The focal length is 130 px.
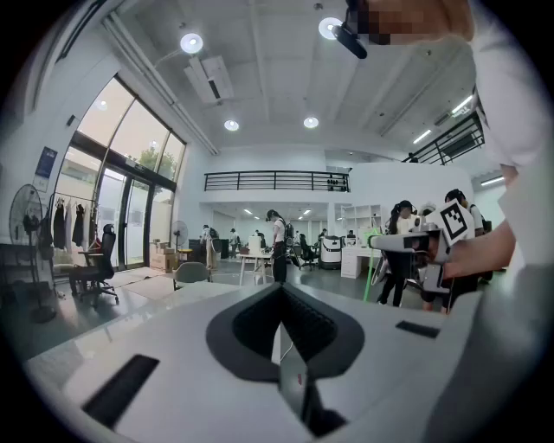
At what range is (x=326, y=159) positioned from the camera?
5.647m

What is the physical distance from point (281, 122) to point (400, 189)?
480.0 centimetres

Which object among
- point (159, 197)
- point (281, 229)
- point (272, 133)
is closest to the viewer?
point (281, 229)

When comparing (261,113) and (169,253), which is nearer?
(169,253)

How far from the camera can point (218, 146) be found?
4.886m

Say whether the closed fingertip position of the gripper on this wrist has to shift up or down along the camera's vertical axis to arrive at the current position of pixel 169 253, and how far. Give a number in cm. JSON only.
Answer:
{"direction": "down", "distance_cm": 80.5}

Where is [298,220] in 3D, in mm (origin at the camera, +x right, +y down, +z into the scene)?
(1032, 24, 7068)

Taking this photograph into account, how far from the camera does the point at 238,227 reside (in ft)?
21.573

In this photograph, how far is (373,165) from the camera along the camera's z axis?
325.3 cm

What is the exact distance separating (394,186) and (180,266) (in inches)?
178.88

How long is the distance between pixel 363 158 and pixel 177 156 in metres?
7.995

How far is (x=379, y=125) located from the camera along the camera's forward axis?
4.051m

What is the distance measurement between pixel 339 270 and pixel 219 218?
221.70 inches

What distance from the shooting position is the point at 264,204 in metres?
5.053

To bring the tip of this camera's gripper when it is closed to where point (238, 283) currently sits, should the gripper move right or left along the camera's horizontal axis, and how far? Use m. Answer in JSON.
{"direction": "left", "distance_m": 0.924}

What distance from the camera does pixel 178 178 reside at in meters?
3.675

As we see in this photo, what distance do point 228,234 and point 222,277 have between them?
162.07 inches

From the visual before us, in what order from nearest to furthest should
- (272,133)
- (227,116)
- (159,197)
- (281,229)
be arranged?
(281,229) < (159,197) < (227,116) < (272,133)

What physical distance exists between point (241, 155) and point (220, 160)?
939mm

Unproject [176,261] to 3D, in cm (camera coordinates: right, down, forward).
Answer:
(-276.7, 113.1, 290.1)

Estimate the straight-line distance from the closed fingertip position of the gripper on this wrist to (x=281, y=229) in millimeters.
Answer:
2350

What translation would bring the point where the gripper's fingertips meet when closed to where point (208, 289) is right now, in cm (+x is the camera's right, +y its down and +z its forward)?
(-48.4, 41.5, 64.6)

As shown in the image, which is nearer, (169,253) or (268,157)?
(169,253)

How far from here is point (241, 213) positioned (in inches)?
246.94

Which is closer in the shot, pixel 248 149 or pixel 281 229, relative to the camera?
pixel 281 229

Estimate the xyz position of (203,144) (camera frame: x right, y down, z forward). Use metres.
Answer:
(-3.014, -3.002, 4.405)

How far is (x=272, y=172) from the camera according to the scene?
16.178 ft
